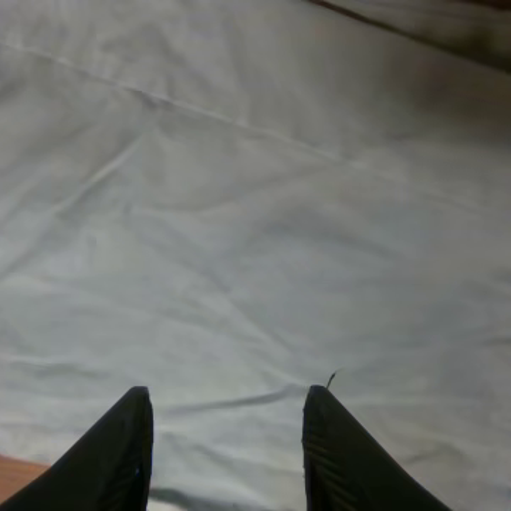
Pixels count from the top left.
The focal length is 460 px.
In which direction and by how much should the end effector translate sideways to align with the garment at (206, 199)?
It's 0.5 inches left.
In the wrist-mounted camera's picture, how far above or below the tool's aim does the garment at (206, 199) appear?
Nudge it 0.1 inches up.
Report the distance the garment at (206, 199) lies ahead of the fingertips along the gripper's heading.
Roughly 5.5 inches.
